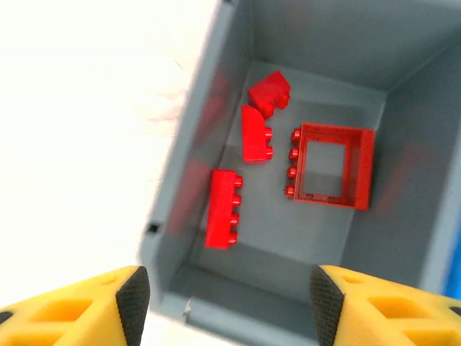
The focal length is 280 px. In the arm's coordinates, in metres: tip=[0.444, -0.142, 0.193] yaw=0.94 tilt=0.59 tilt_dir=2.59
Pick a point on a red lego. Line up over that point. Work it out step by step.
Red lego: pixel (220, 237)
Where the gripper would land: (236, 240)
Error right in the image ≈ -0.014 m
Error up in the image ≈ 0.002 m
Image right, in the arm's axes = (cos(yaw), sin(yaw)) = (cos(0.94), sin(0.94)) = (0.590, 0.808)
Image up, in the arm's axes = (-sin(yaw), cos(yaw)) = (-0.808, 0.590)
Move = error right × image right + error up × image up = -0.014 × (0.590, 0.808) + 0.002 × (-0.808, 0.590) = (-0.010, -0.010) m
Goal = tip + move = (0.444, -0.142) + (-0.010, -0.010) = (0.434, -0.152) m
Length of the move = √((-0.010)² + (-0.010)²) = 0.014 m
Lined up to begin with (within 0.02 m)? 0.014 < 0.02, so yes
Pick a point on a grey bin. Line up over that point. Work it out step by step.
Grey bin: pixel (372, 64)
Where the gripper would land: (236, 240)
Error right in the image ≈ 0.109 m
Error up in the image ≈ 0.137 m
Image right, in the arm's axes = (cos(yaw), sin(yaw)) = (cos(0.94), sin(0.94)) = (0.590, 0.808)
Image up, in the arm's axes = (-sin(yaw), cos(yaw)) = (-0.808, 0.590)
Move = error right × image right + error up × image up = 0.109 × (0.590, 0.808) + 0.137 × (-0.808, 0.590) = (-0.046, 0.169) m
Goal = tip + move = (0.444, -0.142) + (-0.046, 0.169) = (0.398, 0.027) m
Length of the move = √((-0.046)² + 0.169²) = 0.175 m
Lined up to begin with (within 0.02 m)? 0.175 ≥ 0.02, so no
